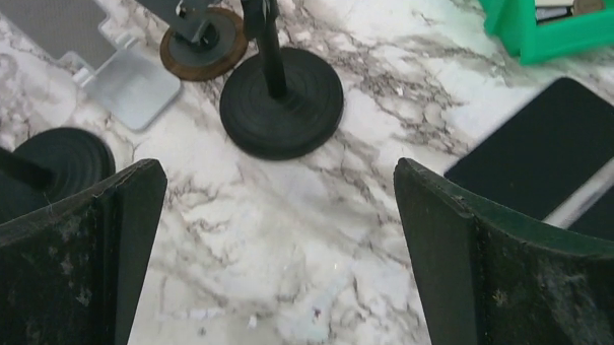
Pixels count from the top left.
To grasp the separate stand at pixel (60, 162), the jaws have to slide left.
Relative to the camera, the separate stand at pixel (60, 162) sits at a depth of 351 millimeters.
